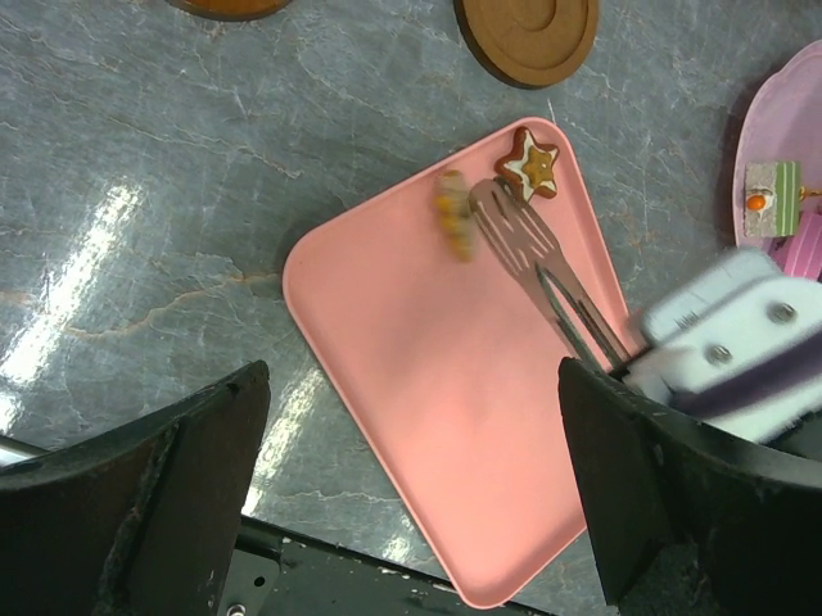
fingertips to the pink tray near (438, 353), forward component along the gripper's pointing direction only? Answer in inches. Roughly 4.5 inches.
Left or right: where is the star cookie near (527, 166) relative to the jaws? Confirmed: right.
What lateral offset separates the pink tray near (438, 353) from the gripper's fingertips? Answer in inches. Close to 0.6 inches to the right.
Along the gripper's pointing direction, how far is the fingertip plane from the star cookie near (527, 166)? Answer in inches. 8.1 inches or so.
